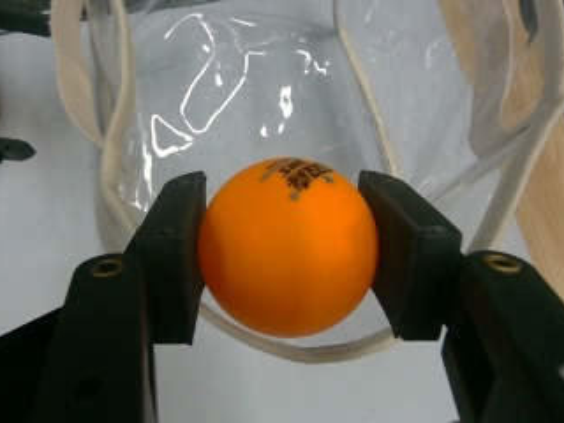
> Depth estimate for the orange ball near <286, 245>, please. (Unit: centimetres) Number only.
8.1
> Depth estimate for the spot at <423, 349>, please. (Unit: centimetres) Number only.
32.5
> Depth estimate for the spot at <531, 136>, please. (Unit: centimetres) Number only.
14.5
